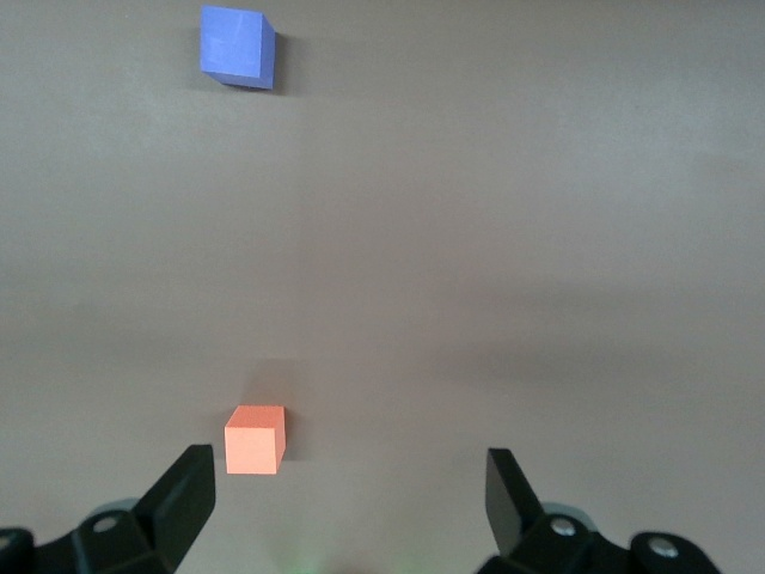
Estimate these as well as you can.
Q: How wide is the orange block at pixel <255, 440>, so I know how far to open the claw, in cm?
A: 7.6 centimeters
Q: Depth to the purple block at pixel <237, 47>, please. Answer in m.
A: 0.455 meters
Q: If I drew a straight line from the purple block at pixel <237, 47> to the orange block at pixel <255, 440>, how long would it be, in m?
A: 0.433 meters
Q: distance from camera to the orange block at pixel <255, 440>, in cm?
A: 55.3 centimeters
